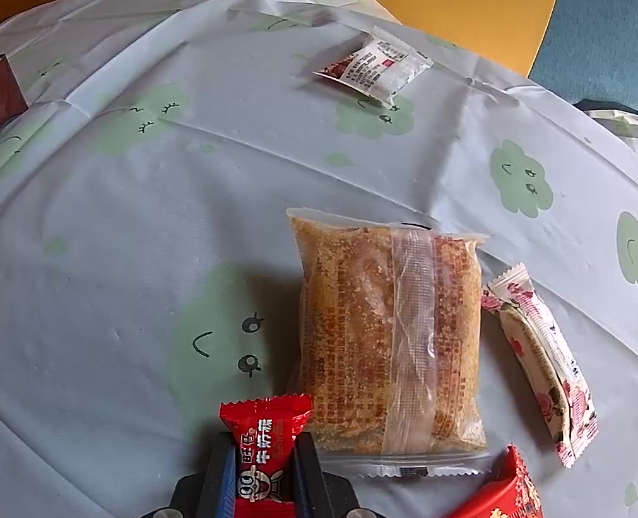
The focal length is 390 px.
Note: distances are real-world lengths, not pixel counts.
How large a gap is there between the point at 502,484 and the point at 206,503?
9.3 centimetres

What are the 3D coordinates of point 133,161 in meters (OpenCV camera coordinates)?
(-0.091, -0.054, 0.178)

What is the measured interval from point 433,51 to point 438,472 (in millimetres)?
308

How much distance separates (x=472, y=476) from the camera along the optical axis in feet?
0.38

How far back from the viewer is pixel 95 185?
0.552ft

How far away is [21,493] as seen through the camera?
0.09 m

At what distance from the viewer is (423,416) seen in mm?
112

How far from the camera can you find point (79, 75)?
24.1 centimetres

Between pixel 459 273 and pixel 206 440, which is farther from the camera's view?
pixel 459 273

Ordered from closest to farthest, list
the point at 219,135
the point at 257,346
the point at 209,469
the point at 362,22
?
the point at 209,469
the point at 257,346
the point at 219,135
the point at 362,22

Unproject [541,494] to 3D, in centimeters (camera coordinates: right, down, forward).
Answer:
(9.1, 8.3, 11.2)

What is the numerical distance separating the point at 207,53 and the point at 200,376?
0.23 meters

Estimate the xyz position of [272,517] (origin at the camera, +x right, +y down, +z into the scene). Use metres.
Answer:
(-0.011, 0.073, 0.092)

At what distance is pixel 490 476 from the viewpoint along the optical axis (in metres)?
0.12

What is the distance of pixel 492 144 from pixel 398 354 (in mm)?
171

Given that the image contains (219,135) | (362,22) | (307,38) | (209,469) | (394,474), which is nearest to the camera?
(209,469)

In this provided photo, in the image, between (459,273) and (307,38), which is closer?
(459,273)

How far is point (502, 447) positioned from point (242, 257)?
0.413 ft

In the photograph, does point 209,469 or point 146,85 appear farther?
point 146,85

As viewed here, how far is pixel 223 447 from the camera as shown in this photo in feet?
0.32

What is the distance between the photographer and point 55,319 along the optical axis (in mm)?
127

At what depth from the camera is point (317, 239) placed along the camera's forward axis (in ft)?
0.45

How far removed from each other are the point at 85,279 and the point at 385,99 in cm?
19.1
